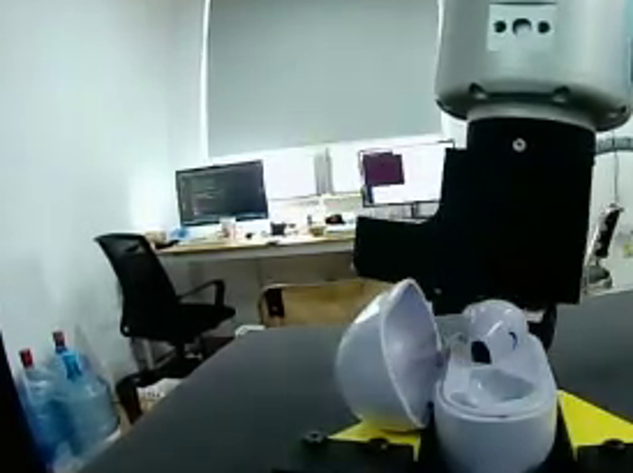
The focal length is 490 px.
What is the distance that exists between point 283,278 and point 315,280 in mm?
197

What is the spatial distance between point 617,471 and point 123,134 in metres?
2.994

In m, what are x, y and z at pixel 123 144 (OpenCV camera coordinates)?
(-1.190, -0.507, 2.726)

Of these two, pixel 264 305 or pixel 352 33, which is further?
pixel 352 33

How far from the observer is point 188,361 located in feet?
7.611

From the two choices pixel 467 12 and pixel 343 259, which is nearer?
pixel 467 12

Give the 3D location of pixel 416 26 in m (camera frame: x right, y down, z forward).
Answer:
(0.544, -1.268, 2.709)

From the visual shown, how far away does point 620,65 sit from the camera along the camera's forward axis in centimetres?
16.4

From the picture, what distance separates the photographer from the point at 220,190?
2.811 metres

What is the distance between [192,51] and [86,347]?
196.2cm

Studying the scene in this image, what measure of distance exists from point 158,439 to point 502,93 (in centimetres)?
39.6

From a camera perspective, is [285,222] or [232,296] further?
[232,296]

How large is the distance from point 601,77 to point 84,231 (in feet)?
8.565

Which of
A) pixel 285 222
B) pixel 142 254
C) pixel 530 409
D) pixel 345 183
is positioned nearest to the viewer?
pixel 530 409

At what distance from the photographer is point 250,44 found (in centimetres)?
299.5

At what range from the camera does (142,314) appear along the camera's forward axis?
7.355 feet

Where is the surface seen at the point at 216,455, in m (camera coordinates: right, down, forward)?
(-0.094, 0.173, 0.366)

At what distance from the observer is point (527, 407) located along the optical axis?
0.270 ft

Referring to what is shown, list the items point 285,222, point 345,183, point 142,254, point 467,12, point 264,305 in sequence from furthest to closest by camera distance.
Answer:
1. point 345,183
2. point 285,222
3. point 142,254
4. point 264,305
5. point 467,12

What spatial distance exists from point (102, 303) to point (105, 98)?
3.593ft

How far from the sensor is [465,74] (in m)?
0.188

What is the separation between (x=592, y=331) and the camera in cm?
48.0

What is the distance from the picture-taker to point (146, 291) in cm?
216.6
